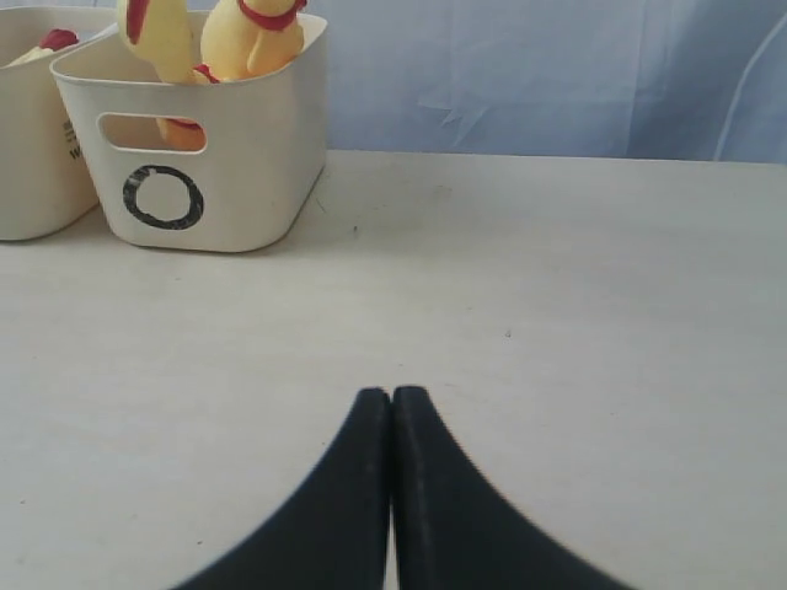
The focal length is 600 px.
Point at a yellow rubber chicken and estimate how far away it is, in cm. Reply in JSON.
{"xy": [252, 37], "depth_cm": 45.0}
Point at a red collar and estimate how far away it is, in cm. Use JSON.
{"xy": [272, 23], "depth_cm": 44.0}
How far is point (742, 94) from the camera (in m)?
0.74
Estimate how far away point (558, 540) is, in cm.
29.2
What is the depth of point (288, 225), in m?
0.52
